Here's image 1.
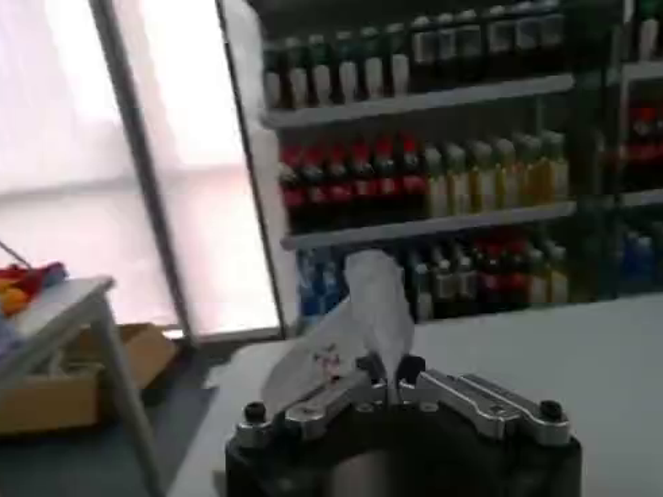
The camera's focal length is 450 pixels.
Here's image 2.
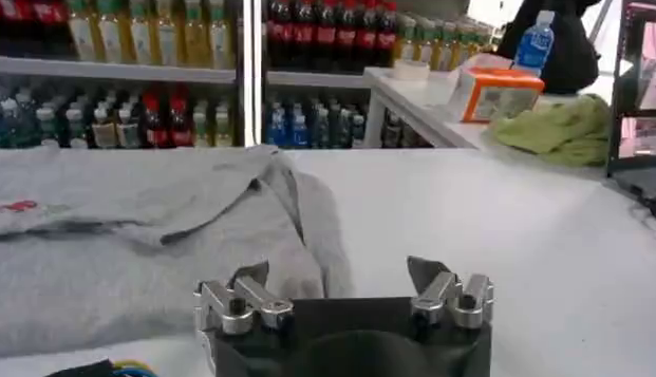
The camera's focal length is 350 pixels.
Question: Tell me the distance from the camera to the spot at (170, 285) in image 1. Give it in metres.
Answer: 2.09 m

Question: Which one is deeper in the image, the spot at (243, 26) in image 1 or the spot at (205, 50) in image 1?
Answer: the spot at (205, 50) in image 1

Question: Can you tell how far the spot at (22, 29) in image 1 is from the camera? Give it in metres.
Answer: 1.85 m

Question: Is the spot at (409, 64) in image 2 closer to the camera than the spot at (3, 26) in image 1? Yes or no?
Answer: yes

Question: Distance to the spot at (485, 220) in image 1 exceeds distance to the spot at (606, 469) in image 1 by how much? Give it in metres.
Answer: 0.95 m

